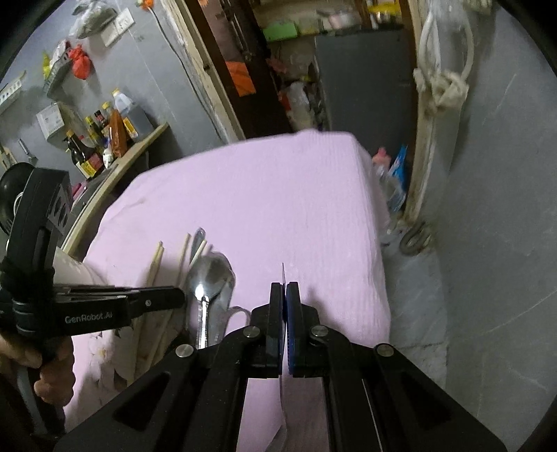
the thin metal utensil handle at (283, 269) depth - 17 cm
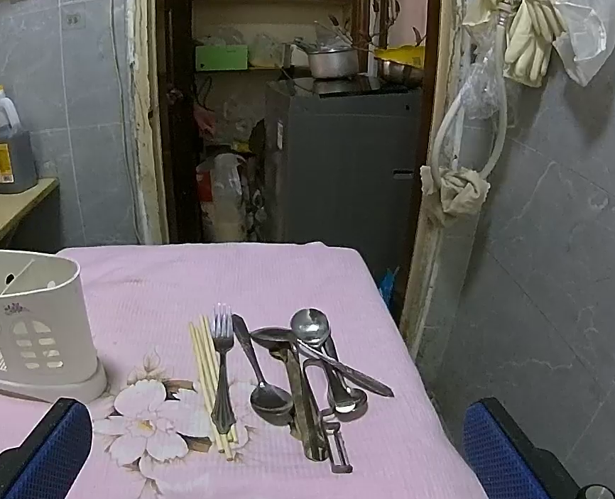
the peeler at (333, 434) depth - 34 cm
